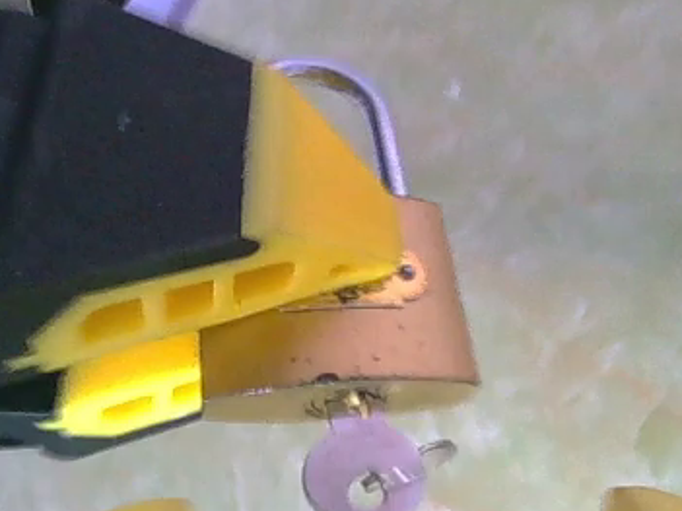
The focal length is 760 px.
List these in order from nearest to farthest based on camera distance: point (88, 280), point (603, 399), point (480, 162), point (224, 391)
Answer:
point (88, 280) → point (224, 391) → point (603, 399) → point (480, 162)

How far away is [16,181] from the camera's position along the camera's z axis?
0.349 ft

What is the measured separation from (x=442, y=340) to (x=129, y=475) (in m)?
0.299

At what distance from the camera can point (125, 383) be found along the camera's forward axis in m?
0.135

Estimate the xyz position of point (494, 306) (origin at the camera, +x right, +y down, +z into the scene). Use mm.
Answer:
(57, 19, 278)

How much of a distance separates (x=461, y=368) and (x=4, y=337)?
0.073 metres

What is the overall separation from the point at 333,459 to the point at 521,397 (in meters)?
0.141

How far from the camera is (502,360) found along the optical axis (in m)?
0.266

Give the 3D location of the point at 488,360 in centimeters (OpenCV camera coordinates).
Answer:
(5.3, 3.7, 26.9)

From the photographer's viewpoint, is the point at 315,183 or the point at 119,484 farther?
the point at 119,484

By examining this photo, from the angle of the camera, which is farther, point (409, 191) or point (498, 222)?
point (409, 191)

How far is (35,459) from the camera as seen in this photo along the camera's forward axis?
0.457 metres

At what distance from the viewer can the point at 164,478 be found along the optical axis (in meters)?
0.367

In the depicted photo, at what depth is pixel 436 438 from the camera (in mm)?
271

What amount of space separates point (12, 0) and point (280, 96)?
73 millimetres

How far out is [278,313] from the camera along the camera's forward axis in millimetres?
129

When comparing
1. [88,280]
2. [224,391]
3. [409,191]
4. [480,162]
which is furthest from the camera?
[409,191]

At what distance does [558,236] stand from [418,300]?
0.151 meters

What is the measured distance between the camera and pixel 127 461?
393 mm

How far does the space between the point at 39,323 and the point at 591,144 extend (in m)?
0.224

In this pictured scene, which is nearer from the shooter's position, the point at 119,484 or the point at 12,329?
the point at 12,329

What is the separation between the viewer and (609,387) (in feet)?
0.770

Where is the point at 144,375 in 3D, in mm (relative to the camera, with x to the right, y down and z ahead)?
(-34, 21, 136)
